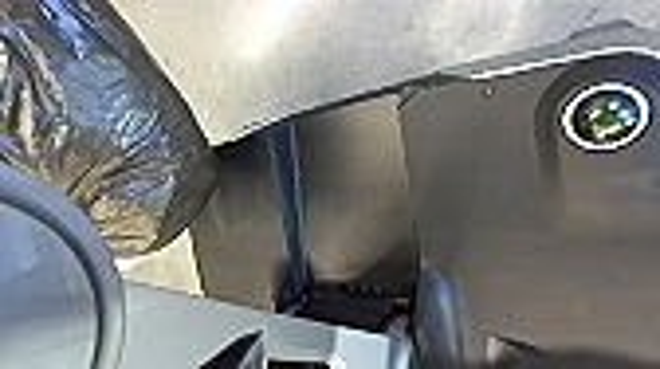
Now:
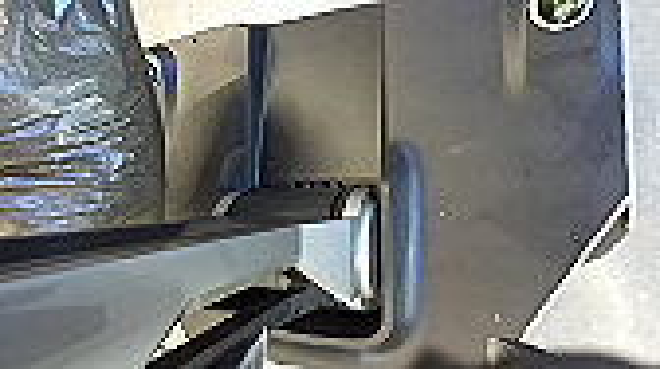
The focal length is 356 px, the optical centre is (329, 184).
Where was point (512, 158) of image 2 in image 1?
[561, 293]
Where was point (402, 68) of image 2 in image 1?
[424, 191]
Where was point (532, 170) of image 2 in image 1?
[586, 308]
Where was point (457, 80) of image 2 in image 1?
[486, 205]
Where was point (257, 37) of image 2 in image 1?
[279, 144]
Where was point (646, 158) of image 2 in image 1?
out of view
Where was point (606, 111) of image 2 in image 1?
out of view
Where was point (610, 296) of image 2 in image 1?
out of view
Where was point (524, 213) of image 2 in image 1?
[581, 354]
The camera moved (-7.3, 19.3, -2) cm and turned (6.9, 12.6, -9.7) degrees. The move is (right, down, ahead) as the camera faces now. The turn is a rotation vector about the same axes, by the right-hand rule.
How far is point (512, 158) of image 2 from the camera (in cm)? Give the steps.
In image 1: (561, 293)
Lens distortion: small
Without the rotation = (561, 293) rotated by (-6.9, -12.6, 9.7) degrees = (447, 357)
Disparity in y = 357 - 158 = 199 px
Pixels from centre = 357 - 184 = 173 px
Depth = (focal length × move down - pixels from centre × move ahead) / disparity = (356 × 19.3 - 173 × (-2)) / 199 = (6870.8 - (-346)) / 199 = 7216.8 / 199 = 36.3 cm
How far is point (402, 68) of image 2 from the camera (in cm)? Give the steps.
In image 1: (424, 191)
Lens distortion: small
Without the rotation = (424, 191) rotated by (-6.9, -12.6, 9.7) degrees = (338, 242)
Disparity in y = 242 - 68 = 174 px
Pixels from centre = 242 - 184 = 58 px
Depth = (focal length × move down - pixels from centre × move ahead) / disparity = (356 × 19.3 - 58 × (-2)) / 174 = (6870.8 - (-116)) / 174 = 6986.8 / 174 = 40.2 cm
